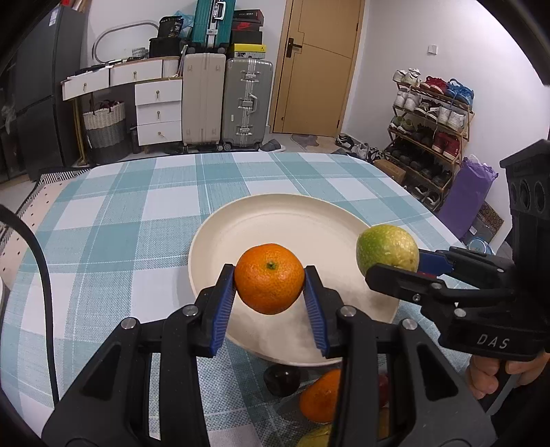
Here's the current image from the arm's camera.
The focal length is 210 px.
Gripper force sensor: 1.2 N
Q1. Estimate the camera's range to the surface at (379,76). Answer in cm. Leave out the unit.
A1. 208.6

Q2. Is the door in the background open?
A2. No, it's closed.

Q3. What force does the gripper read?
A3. 1.2 N

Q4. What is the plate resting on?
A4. The plate is on a table covered with a checked cloth.

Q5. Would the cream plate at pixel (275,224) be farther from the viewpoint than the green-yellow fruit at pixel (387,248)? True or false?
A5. true

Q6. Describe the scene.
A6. A gripper holds an orange fruit above a cream plate on a table with a checked blue, white and grey cloth. Another gripper on the right, held by a hand, has a green-yellow fruit, and more fruit lies at the near edge of the table. Behind are suitcases, white drawers, a wooden door and a shoe rack.

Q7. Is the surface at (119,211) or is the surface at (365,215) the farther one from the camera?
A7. surface at (365,215)

